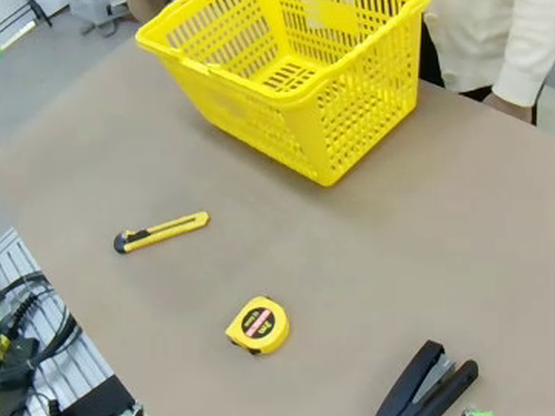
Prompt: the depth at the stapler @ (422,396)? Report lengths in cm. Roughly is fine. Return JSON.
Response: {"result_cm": 49}

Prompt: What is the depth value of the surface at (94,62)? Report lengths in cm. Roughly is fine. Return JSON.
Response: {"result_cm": 326}

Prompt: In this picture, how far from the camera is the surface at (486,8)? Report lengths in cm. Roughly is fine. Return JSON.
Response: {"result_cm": 75}

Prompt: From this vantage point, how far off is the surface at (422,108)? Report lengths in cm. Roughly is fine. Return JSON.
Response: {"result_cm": 76}

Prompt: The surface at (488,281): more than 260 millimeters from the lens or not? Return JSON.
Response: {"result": true}

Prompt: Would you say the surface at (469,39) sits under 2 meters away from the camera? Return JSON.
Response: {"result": true}

